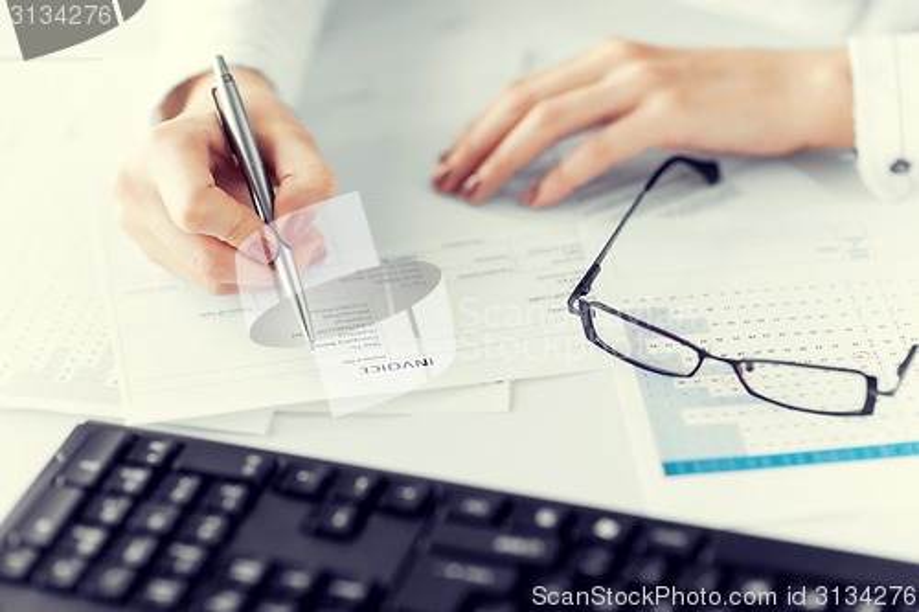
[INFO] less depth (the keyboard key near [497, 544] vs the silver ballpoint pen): keyboard key
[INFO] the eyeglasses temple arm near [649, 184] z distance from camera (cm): 71.0
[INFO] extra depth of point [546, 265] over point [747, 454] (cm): 9.0
